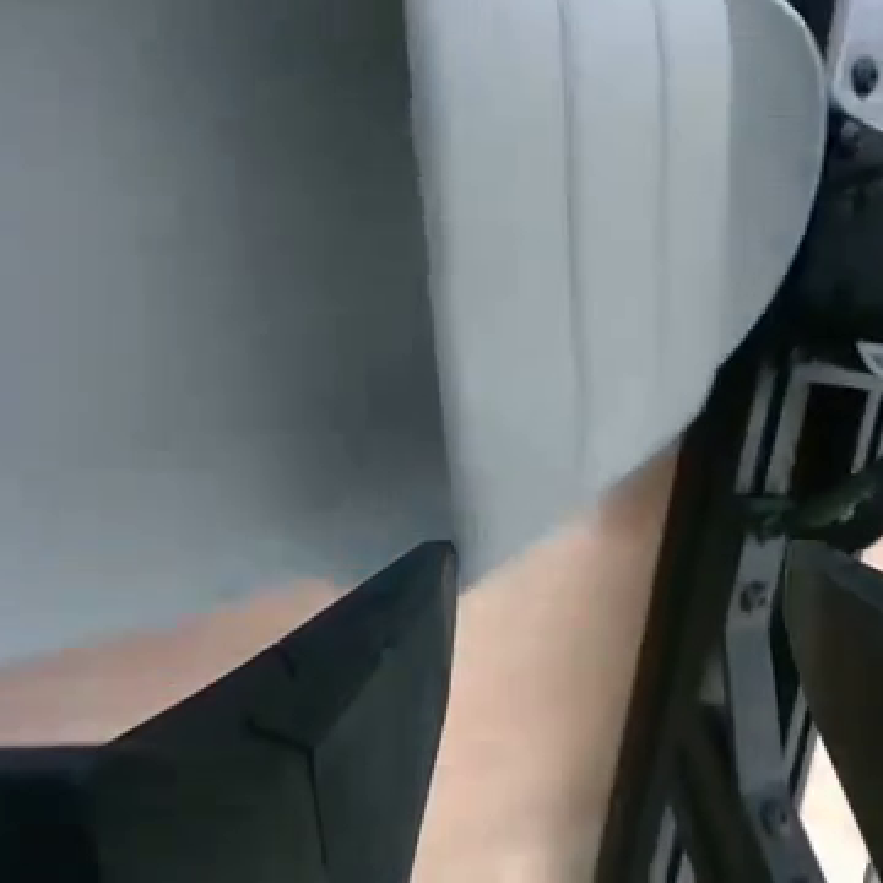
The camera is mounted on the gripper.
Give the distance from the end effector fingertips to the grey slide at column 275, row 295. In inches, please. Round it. 3 inches.
